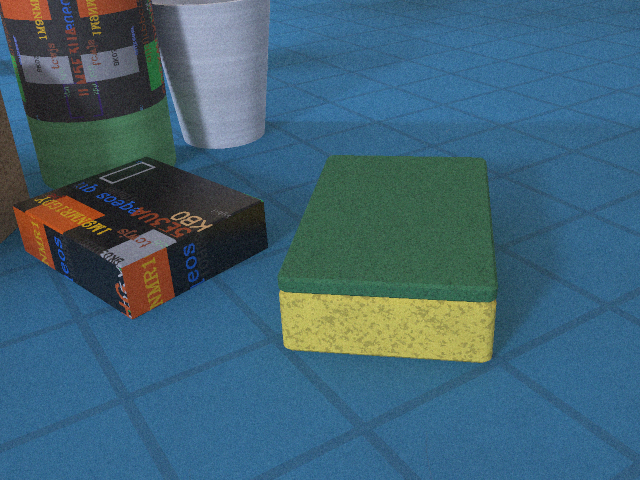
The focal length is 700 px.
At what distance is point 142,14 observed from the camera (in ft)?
1.173

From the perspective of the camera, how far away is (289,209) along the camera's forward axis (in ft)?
1.141

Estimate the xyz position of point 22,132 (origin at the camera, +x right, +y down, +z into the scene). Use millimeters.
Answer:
(-201, -72, 473)

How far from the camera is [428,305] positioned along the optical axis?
0.227 metres

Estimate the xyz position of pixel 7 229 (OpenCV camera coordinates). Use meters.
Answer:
(-0.149, -0.005, 0.335)

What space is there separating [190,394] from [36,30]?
20.8 cm

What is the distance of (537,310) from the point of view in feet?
0.857

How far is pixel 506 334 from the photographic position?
9.82 inches

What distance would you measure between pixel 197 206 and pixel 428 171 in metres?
0.100

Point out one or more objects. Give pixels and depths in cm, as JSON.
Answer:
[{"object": "box", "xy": [142, 232], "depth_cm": 28.0}]

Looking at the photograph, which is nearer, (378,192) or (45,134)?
(378,192)

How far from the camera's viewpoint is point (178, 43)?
1.287ft

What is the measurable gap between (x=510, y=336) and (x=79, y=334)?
0.158 meters

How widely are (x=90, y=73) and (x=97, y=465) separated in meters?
0.212

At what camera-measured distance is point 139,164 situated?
34.5 cm

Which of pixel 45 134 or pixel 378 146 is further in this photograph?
pixel 378 146

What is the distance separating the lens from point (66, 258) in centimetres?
29.0

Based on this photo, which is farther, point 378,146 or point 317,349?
point 378,146
